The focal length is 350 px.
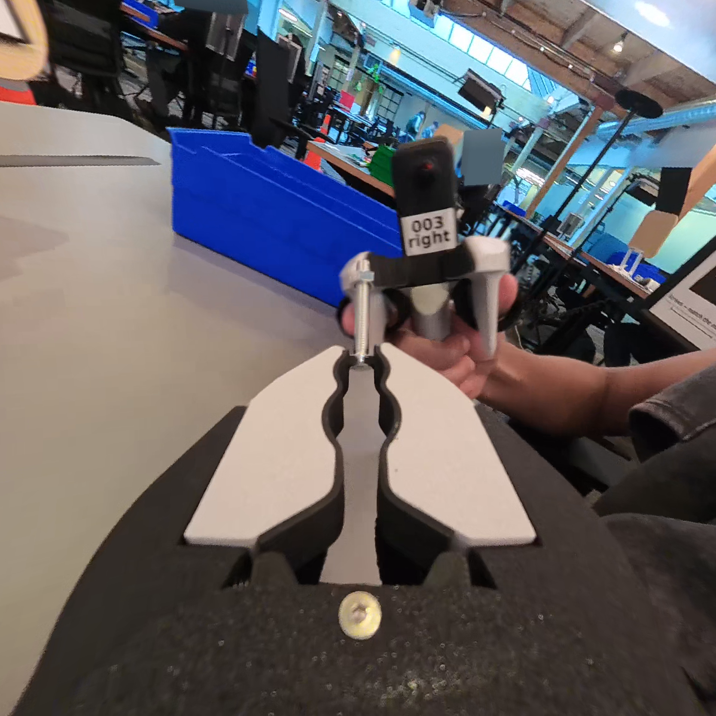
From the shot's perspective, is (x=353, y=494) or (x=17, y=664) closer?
(x=17, y=664)

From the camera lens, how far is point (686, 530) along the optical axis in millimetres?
210

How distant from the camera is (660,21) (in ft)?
9.832

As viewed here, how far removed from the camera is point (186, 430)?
0.721ft

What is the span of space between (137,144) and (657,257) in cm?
529.6

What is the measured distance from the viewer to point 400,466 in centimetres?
7.5

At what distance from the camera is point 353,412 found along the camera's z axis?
11.86 inches

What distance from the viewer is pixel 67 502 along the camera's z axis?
16.4 cm

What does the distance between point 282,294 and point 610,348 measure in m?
2.995

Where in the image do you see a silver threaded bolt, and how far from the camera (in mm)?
(363,315), 143 mm

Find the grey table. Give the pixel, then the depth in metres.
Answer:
(86, 319), 0.259 metres

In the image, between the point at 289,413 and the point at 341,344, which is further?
the point at 341,344

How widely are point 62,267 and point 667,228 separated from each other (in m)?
2.634

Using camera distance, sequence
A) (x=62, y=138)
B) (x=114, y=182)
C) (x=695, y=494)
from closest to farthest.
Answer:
(x=695, y=494)
(x=114, y=182)
(x=62, y=138)

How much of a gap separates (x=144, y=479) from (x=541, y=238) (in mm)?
3920

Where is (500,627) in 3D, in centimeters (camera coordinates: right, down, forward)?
(2.0, 3.7, 4.5)

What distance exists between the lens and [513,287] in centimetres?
19.3

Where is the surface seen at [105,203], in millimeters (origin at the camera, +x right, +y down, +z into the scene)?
(-285, -173, 407)

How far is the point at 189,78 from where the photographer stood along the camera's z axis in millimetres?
2997

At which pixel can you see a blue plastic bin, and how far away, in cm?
[265, 211], 38.5 cm
